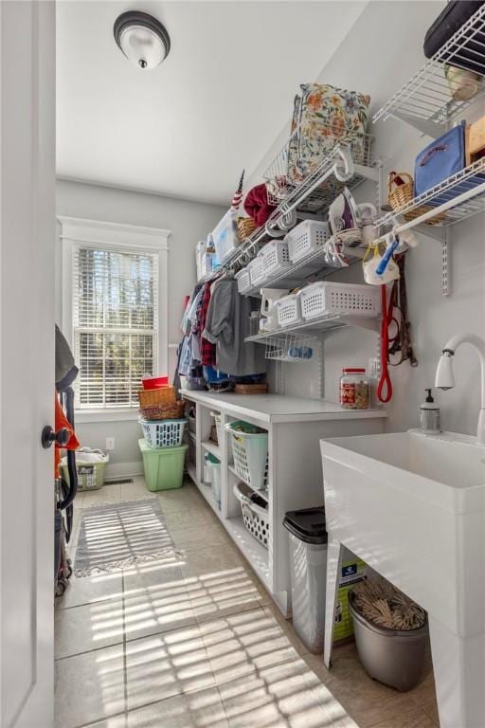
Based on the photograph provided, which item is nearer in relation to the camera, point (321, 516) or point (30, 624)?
point (30, 624)

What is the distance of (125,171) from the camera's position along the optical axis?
3176mm

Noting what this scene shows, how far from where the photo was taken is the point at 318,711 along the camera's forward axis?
1.08 meters

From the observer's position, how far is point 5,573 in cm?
70

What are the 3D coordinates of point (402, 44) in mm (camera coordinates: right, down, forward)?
(682, -1366, 1519)

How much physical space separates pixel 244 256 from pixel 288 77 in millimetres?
1084

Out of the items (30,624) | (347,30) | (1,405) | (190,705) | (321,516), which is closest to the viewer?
(1,405)

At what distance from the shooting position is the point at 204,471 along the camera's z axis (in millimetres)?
2881

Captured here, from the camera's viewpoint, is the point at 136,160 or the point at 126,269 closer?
the point at 136,160

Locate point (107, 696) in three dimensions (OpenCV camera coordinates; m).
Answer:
(-0.44, 1.07, 1.15)

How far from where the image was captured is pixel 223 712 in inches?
42.9

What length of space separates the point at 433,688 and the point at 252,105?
310cm

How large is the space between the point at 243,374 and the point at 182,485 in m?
1.27

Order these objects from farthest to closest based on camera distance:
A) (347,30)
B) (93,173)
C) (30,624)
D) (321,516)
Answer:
(93,173) > (347,30) > (321,516) > (30,624)

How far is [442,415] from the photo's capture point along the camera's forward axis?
1.36 metres

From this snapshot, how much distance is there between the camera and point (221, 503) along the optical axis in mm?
2250

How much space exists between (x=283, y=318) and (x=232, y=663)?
1.48 meters

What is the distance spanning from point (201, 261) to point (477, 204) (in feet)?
8.77

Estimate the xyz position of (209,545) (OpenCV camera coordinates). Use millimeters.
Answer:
(-195, 1082, 2119)

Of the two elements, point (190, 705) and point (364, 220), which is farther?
point (364, 220)

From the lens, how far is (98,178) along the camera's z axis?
3305 millimetres

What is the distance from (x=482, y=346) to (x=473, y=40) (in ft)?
2.61

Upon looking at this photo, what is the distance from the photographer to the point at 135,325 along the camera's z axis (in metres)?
3.62
